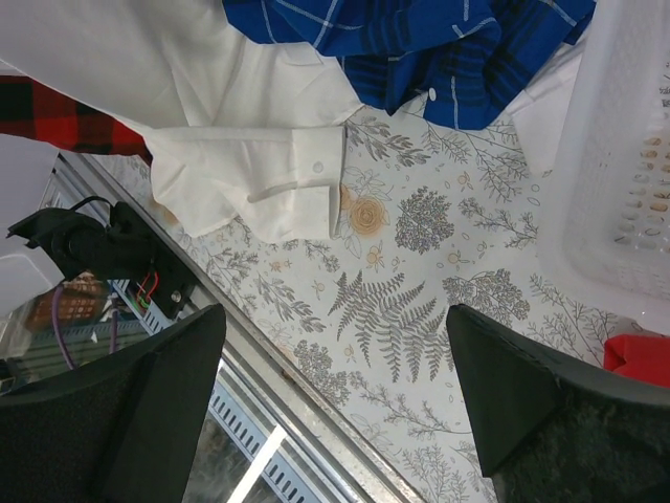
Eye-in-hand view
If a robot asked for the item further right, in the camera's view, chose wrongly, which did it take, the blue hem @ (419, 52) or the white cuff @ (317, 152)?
the white cuff
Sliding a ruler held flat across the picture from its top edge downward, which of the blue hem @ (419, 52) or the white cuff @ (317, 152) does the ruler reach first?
the blue hem
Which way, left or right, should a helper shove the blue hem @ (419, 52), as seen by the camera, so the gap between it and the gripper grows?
right
